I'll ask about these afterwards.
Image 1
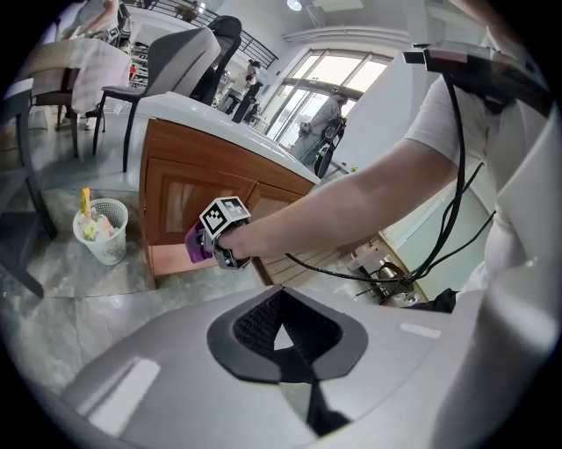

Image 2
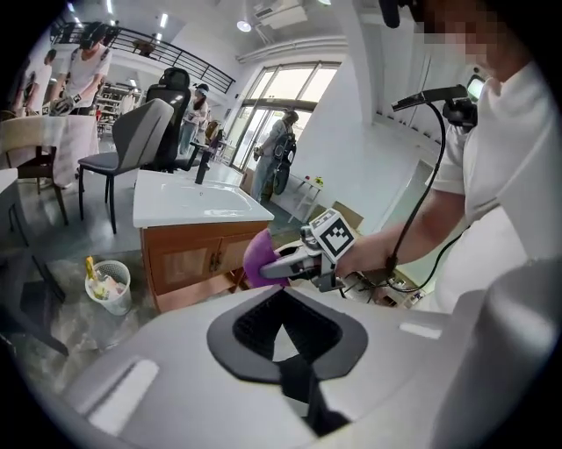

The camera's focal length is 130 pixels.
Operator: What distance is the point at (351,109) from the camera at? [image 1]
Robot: 2.26m
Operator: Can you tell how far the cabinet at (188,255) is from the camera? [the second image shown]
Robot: 0.47m
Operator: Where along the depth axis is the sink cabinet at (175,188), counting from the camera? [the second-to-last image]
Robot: 0.27m
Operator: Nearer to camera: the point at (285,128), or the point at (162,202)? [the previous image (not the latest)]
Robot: the point at (162,202)
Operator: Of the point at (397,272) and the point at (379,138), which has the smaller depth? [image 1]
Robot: the point at (397,272)
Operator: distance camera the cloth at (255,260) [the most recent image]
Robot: 0.26m
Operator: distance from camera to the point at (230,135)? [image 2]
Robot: 4.69m
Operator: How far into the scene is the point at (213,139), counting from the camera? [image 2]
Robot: 4.47m
